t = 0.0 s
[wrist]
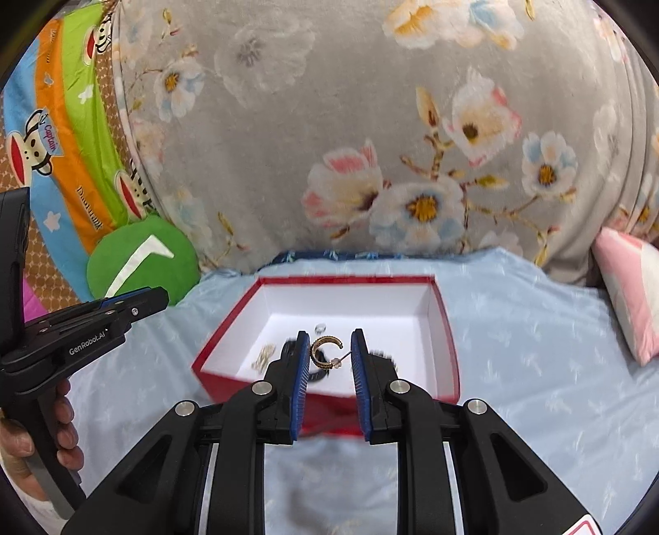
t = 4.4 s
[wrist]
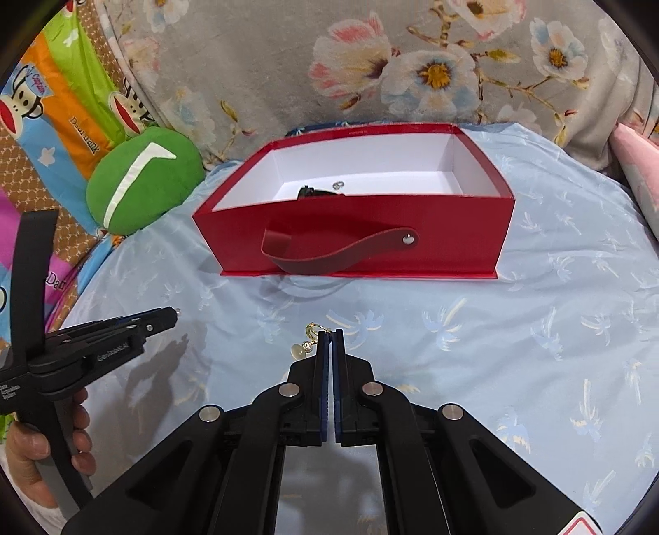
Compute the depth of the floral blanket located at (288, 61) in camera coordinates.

38.3 cm

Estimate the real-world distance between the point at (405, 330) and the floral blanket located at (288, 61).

54.1 cm

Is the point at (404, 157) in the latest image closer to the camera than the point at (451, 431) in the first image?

No

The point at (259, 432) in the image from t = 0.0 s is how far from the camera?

6.1 cm

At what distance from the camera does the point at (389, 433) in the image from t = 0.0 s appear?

6.2 cm

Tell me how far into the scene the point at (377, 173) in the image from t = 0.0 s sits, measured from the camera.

47.5 cm

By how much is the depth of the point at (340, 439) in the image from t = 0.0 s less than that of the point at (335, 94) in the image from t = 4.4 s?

17.6 cm

